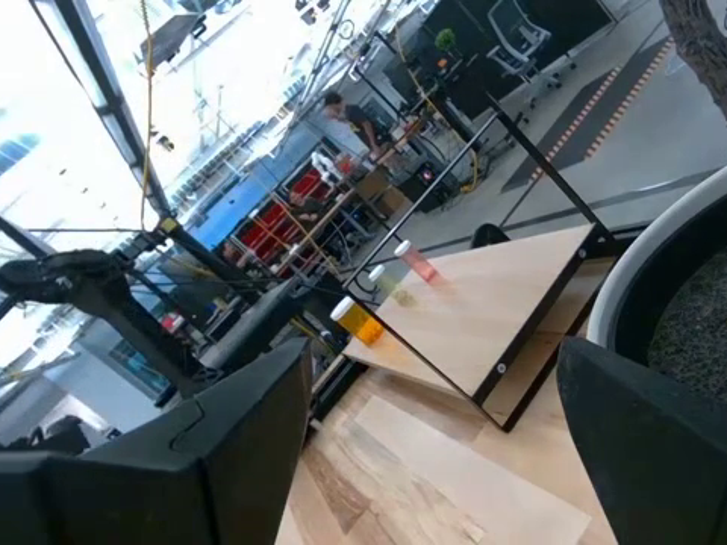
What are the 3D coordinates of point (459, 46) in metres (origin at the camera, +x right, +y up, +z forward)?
(0.788, 1.847, 3.957)

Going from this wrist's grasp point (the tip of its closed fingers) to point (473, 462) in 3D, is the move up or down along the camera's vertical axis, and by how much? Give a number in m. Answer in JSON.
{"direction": "down", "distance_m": 0.139}

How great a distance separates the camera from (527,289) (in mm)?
438

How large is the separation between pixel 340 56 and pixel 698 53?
4.463 metres

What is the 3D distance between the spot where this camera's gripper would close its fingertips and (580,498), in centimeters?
25.1

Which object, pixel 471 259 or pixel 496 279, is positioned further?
pixel 471 259

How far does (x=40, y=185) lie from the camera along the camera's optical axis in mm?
3798

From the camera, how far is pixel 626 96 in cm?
316.7

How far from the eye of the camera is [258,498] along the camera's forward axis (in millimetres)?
77

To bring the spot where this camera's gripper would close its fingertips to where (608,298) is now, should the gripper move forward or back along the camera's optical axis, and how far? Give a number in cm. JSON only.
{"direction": "forward", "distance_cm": 6.9}

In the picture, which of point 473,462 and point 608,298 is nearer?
point 608,298

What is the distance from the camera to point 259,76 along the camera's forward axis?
4194 mm

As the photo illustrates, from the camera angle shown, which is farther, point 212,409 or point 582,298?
point 582,298

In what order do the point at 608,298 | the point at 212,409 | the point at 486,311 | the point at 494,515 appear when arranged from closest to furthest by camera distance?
the point at 212,409 < the point at 608,298 < the point at 494,515 < the point at 486,311

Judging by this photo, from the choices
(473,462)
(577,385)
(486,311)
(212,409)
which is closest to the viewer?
(212,409)

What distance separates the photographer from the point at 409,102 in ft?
13.687

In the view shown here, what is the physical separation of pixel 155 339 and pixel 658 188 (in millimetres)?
2232

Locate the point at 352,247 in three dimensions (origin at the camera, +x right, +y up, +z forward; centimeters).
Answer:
(-9.0, 21.4, 421.3)

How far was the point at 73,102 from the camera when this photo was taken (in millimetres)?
3695

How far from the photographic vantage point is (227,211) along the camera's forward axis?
4.260 metres

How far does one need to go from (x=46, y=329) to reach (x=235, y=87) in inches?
94.47

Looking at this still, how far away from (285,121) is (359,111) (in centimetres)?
65.3

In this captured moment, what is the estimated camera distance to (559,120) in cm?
378.9

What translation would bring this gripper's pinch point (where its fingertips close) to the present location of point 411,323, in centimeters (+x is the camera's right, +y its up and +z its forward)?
(4.4, -4.4, 50.0)

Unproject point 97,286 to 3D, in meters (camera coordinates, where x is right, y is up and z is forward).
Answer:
(-0.363, -0.020, 0.689)

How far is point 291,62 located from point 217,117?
2.570 ft

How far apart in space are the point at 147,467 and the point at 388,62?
4.487 m
